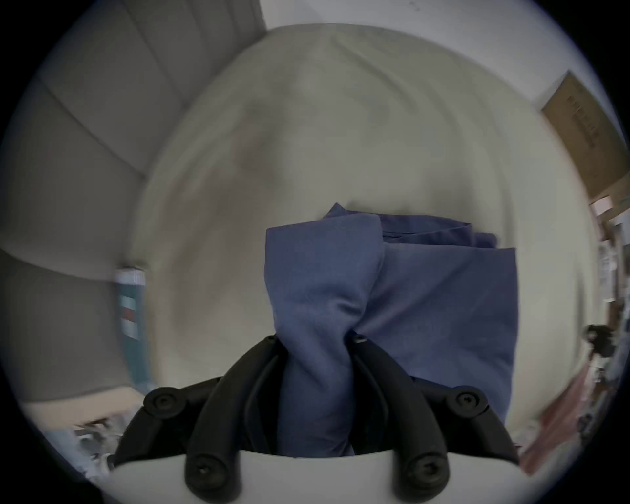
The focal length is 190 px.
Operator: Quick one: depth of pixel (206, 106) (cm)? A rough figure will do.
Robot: 22
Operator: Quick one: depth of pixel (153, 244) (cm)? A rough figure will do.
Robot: 18
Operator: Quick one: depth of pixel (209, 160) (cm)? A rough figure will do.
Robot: 18
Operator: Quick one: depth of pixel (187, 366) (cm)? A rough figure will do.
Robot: 14
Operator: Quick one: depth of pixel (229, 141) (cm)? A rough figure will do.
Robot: 19
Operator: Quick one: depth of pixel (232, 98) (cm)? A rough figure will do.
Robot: 21
